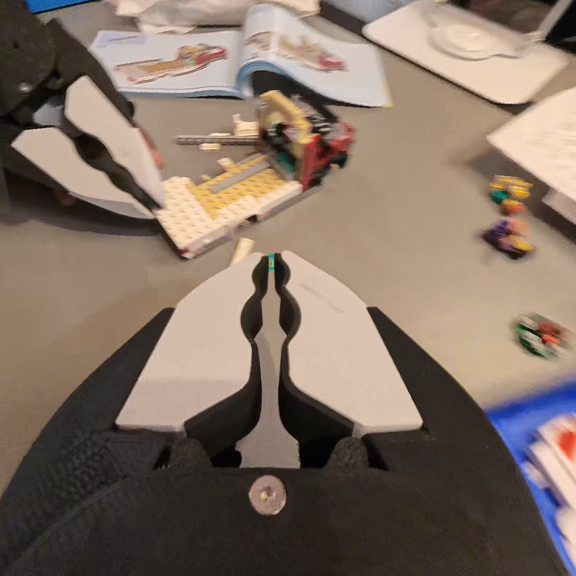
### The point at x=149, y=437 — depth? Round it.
0.06 m

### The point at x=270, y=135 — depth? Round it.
0.26 m

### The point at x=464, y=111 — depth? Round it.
0.36 m

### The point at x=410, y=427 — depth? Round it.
0.07 m

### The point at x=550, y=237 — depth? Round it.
0.28 m

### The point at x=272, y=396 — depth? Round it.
0.21 m

